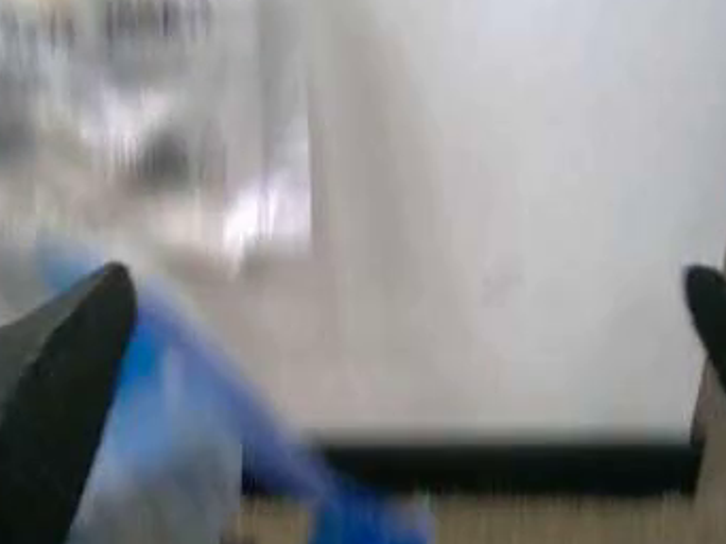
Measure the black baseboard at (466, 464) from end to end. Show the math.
Actual size ≈ 31.0 cm
Endpoints: (332, 464), (699, 466)
Size in the image = sqrt((699 - 332)^2 + (466 - 464)^2) = 367 px
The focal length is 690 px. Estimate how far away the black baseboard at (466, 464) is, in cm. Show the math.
Distance = focal length * actual size / size in the image = 690 * 31.0 / 367 = 58.3 cm
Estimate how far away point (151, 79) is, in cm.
40.7
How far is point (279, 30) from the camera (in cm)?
40.6
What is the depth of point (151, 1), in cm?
39.8
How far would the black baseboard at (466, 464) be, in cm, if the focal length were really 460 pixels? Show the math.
Distance = focal length * actual size / size in the image = 460 * 31.0 / 367 = 38.9 cm
